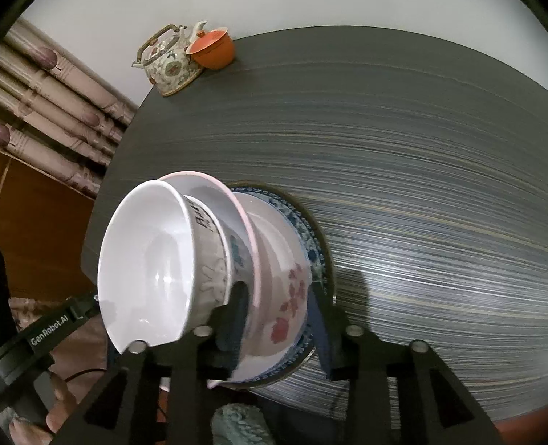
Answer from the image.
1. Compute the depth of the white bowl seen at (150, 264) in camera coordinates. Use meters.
I'd say 0.17 meters.
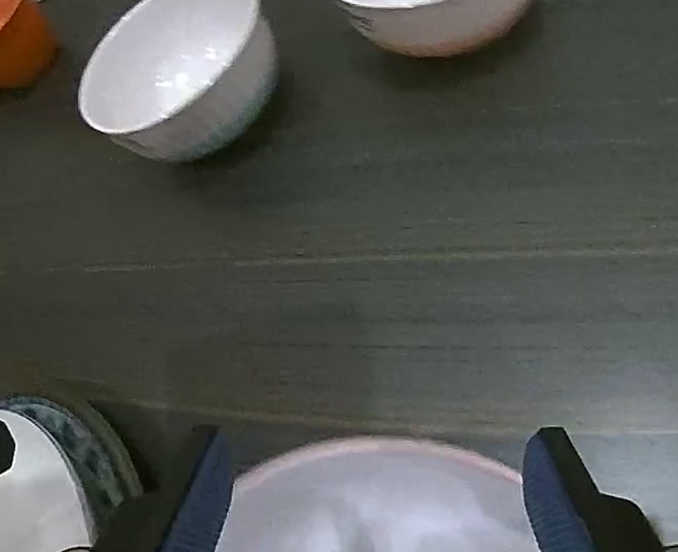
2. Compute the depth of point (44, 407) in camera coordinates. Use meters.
I'd say 0.29 meters.
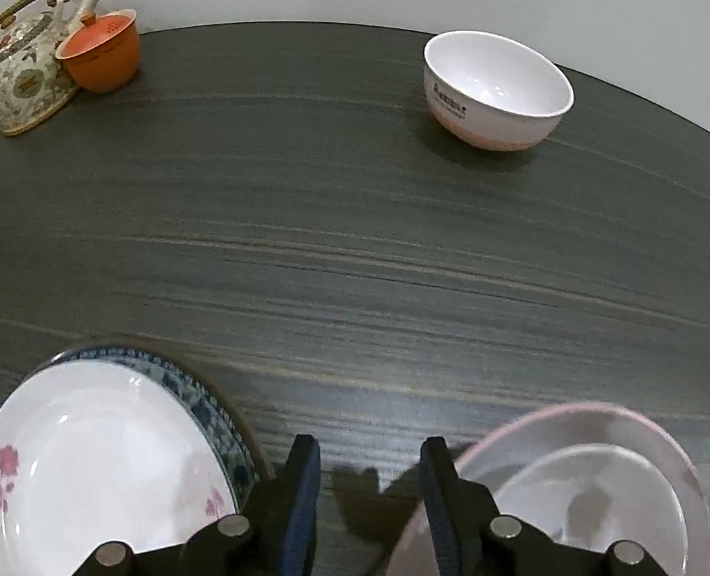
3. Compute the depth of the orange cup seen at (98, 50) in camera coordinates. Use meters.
I'd say 0.28 meters.
